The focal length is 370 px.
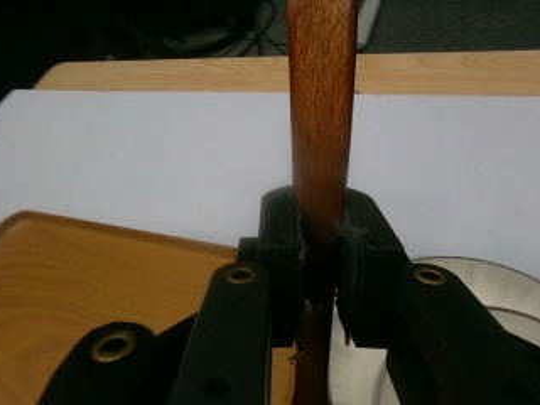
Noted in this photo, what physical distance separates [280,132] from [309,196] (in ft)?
1.09

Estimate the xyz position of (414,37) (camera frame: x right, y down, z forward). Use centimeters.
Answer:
(56.2, -64.1, 140.8)

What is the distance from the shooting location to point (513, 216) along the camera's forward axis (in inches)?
11.43

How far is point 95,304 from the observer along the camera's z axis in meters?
0.34

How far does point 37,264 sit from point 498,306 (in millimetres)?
421

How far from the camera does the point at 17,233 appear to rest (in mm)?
422

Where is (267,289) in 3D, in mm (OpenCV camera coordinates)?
(0, 16, 67)

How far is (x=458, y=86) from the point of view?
407mm

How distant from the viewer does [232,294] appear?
6.5 centimetres

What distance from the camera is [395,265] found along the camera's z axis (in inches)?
2.87

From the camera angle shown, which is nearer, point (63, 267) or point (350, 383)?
point (350, 383)

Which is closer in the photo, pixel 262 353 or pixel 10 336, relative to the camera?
pixel 262 353

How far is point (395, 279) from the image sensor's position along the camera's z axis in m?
0.07

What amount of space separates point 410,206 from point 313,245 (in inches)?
10.06

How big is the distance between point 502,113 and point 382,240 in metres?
0.35

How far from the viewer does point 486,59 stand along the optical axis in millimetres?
416

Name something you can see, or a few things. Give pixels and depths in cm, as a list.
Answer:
- spoon handle (323, 127): 7.7 cm

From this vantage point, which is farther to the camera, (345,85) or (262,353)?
(345,85)
